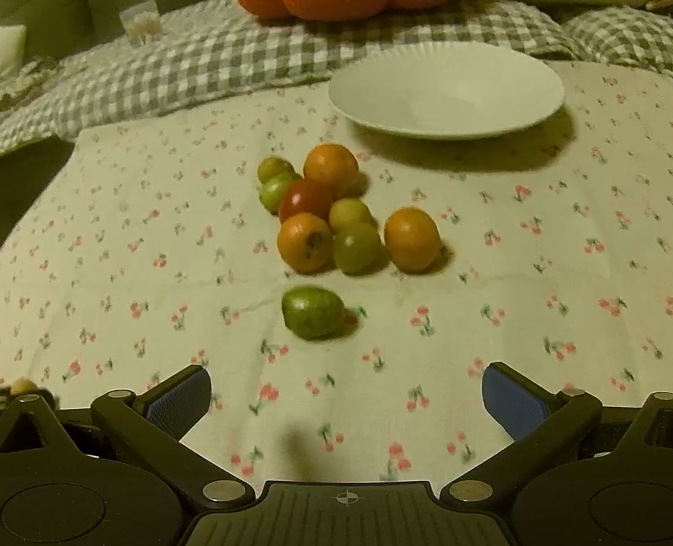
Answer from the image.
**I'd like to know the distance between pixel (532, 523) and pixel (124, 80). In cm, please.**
~63.9 centimetres

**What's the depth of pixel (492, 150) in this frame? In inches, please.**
~12.3 inches

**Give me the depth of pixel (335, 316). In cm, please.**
~21.9 centimetres

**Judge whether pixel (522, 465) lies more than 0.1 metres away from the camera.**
No

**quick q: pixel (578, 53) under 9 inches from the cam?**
No

